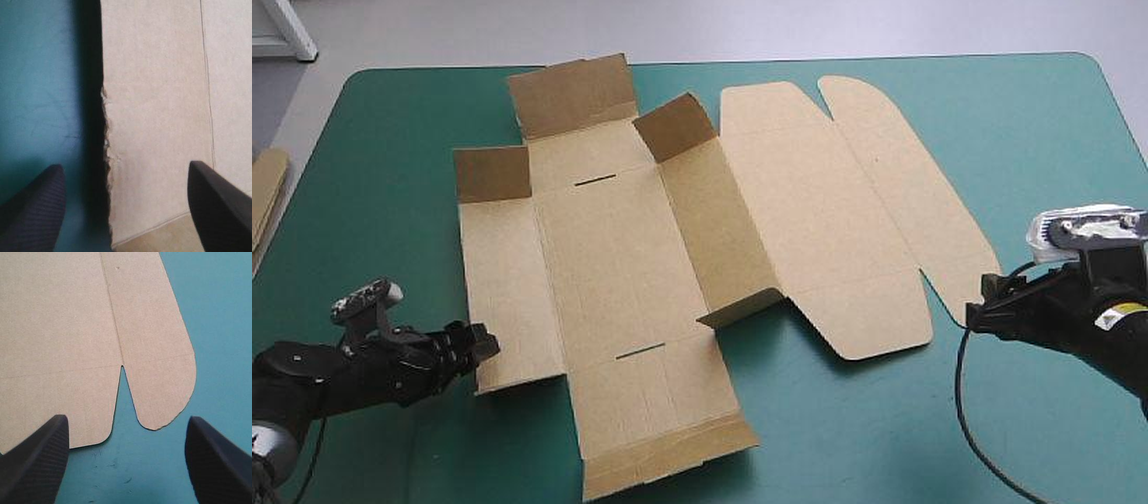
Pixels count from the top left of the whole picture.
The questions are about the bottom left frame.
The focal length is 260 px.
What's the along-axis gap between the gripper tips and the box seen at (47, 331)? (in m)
0.253

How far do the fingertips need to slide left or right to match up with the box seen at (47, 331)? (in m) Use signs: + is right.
-0.110

